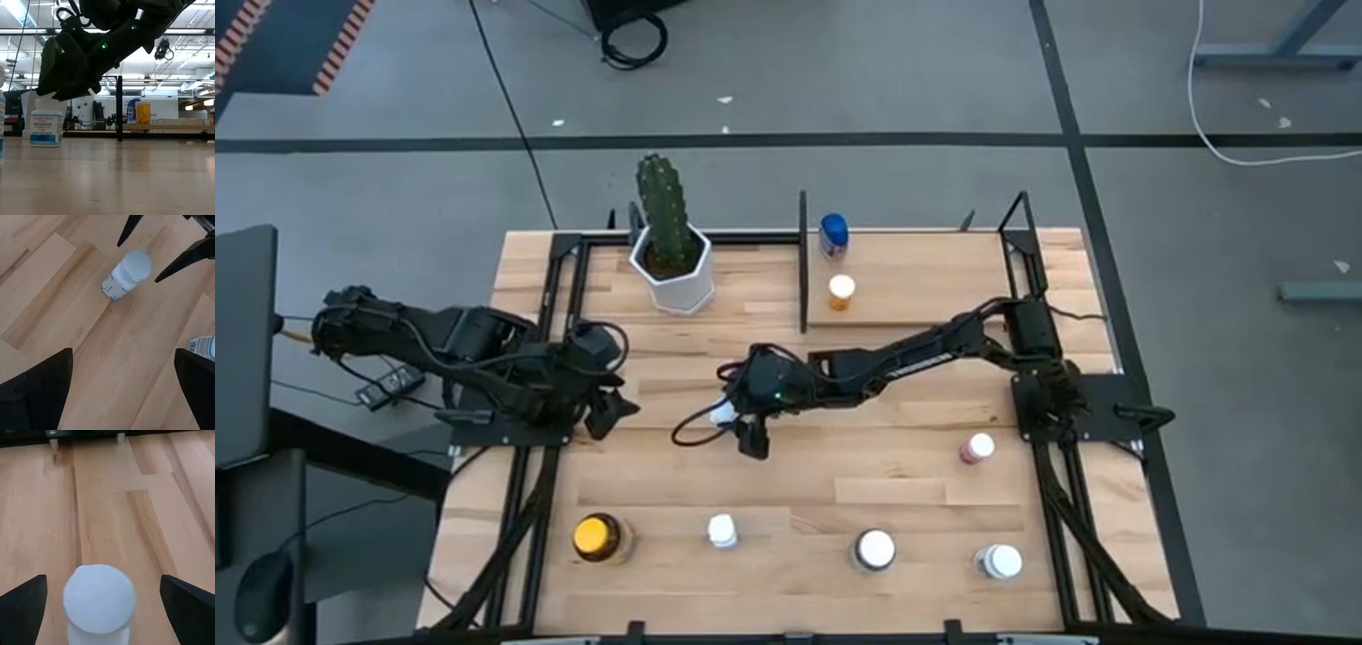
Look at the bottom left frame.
> how far the small white bottle near [99, 604] from gripper fingers
1.2 cm, roughly.
